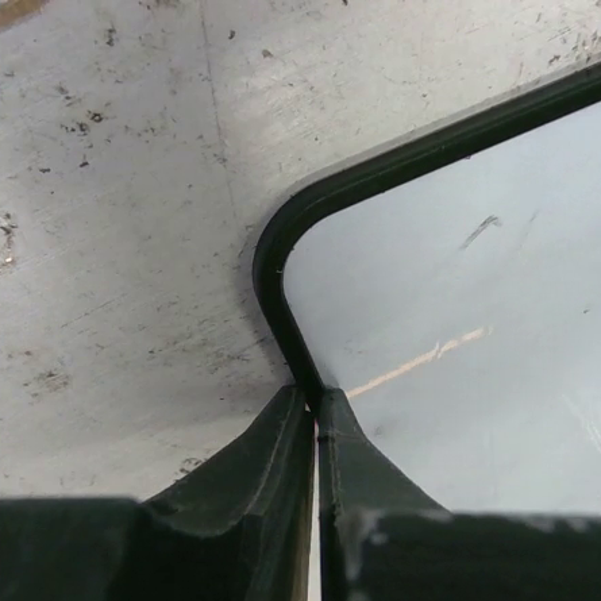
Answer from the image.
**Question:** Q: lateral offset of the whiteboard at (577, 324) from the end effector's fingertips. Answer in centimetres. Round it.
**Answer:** 7 cm to the right.

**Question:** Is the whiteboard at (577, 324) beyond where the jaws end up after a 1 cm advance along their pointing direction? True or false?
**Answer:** True.

